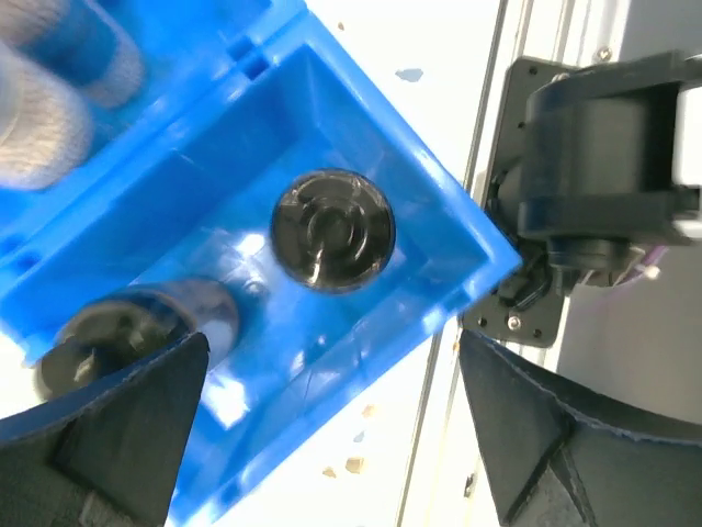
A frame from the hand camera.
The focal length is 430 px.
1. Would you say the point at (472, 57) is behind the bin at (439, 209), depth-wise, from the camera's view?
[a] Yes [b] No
[a]
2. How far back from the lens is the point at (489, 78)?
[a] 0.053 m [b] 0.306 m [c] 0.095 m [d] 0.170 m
[b]
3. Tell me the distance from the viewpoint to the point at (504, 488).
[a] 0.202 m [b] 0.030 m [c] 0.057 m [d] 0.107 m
[d]
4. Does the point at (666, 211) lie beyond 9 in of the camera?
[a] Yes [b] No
[b]
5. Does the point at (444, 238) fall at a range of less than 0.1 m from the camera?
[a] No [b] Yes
[a]
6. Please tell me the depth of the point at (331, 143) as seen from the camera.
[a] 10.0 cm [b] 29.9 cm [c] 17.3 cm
[b]
